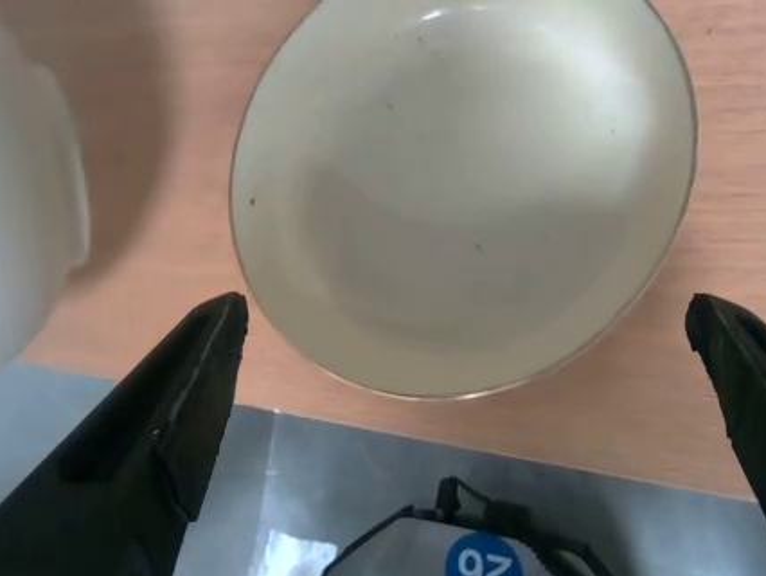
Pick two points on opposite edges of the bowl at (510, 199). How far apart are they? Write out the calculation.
Actual size ≈ 14.4 cm
Edge pixels: (231, 199), (687, 199)
Size in pixels = 687 - 231 = 456 px
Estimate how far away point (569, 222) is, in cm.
20.0
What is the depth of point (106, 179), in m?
0.270
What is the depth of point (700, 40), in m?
0.197
